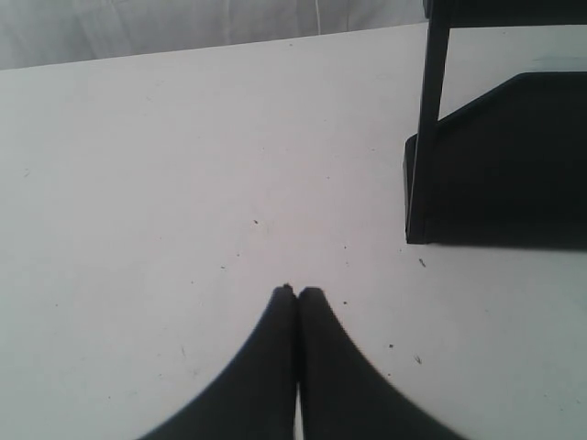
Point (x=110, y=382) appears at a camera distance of 28.1 cm.
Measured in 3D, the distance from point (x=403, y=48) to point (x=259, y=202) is 35.5 cm.
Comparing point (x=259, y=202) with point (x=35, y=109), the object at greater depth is point (x=35, y=109).
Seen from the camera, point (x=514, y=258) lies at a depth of 33.4 cm.
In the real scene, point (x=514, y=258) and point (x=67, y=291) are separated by 33.7 cm, point to point.
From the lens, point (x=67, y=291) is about 35.1 cm away.
